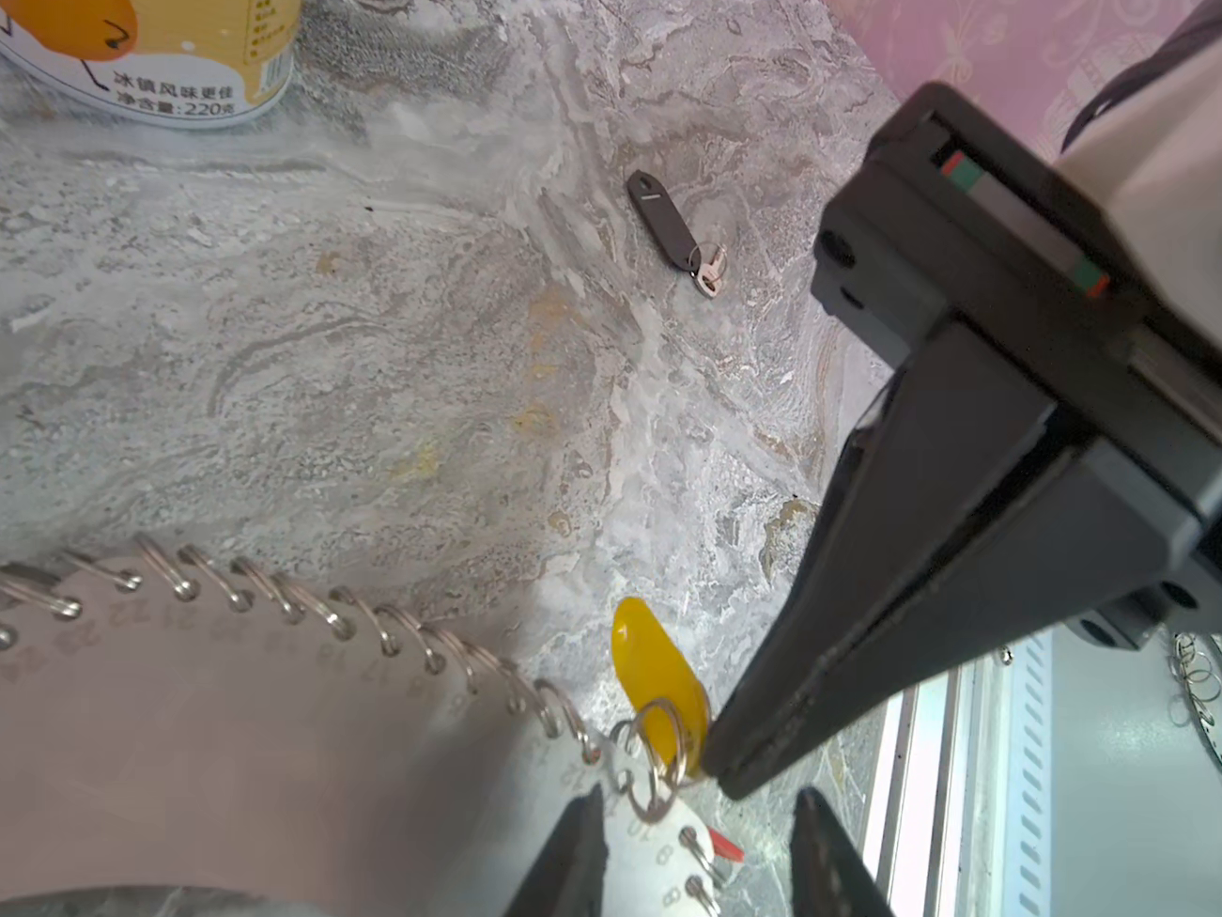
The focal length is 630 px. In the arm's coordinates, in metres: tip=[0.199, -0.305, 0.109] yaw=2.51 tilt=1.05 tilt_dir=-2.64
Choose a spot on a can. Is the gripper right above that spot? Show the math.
Can: at (127, 6)
Spot straight below the gripper: (493, 813)
Offset right in the image ≈ -0.114 m
Offset up in the image ≈ 0.157 m
Image right, in the arm's axes = (cos(yaw), sin(yaw)) = (cos(2.51), sin(2.51)) = (-0.807, 0.590)
Image up, in the arm's axes = (-sin(yaw), cos(yaw)) = (-0.590, -0.807)
Move = offset right × image right + offset up × image up = -0.114 × (-0.807, 0.590) + 0.157 × (-0.590, -0.807) = (-0.001, -0.194) m
Goal = tip + move = (0.199, -0.305) + (-0.001, -0.194) = (0.198, -0.499) m
Distance to move = √((-0.001)² + (-0.194)²) = 0.194 m
Lined up (within 0.02 m)? 0.194 ≥ 0.02, so no
